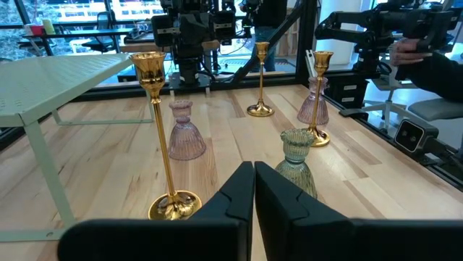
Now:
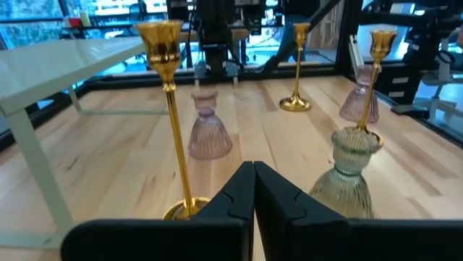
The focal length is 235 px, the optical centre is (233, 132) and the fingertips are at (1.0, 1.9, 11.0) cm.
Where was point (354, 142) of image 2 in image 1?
[296, 137]
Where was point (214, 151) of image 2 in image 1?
[190, 152]
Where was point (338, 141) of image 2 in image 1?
[285, 138]
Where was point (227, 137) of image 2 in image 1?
[201, 140]
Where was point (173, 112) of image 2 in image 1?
[160, 119]
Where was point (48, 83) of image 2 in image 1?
[54, 98]
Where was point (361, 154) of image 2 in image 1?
[301, 146]
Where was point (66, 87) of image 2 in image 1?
[66, 102]
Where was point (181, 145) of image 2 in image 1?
[166, 148]
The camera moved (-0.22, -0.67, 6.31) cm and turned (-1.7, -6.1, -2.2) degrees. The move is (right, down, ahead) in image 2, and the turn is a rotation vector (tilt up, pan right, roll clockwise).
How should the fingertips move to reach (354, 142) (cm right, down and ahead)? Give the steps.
In image 1: (296, 137)
Lens distortion: small
Without the rotation = (296, 137) rotated by (1.7, 6.1, 2.2) degrees = (324, 133)
Disparity in x = 324 - 354 = -30 px
Pixels from centre = 324 - 233 = 91 px
Depth = (focal length * move right - pixels from centre * move ahead) / disparity = (235 * (-0.22) - 91 * 6.31) / (-30) = (-51.7 - 574.21) / (-30) = -625.91 / (-30) = 20.9 cm
Right of the camera = (x - centre x) * depth / focal length = (354 - 233) * 20.9 / 235 = 10.8 cm
Down from the camera = (y - centre y) * depth / focal length = (142 - 132) * 20.9 / 235 = 0.9 cm
Offset = (right, down, depth) - fingertips = (10.8, 0.9, 20.9) - (1.0, 1.9, 11.0) = (9.8, -1.0, 9.9) cm
Would the fingertips close on that exact spot? no
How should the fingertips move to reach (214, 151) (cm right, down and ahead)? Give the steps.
In image 1: (190, 152)
Lens distortion: small
Without the rotation = (190, 152) rotated by (1.7, 6.1, 2.2) degrees = (215, 144)
Disparity in y = 144 - 151 = -7 px, too small to triangulate
Depth by eye: about 35.1 cm
Right of the camera = (x - centre x) * depth / focal length = (214 - 233) * 35.1 / 235 = -2.8 cm
Down from the camera = (y - centre y) * depth / focal length = (151 - 132) * 35.1 / 235 = 2.8 cm
Offset = (right, down, depth) - fingertips = (-2.8, 2.8, 35.1) - (1.0, 1.9, 11.0) = (-3.8, 0.9, 24.1) cm
Would the fingertips close on that exact spot? no
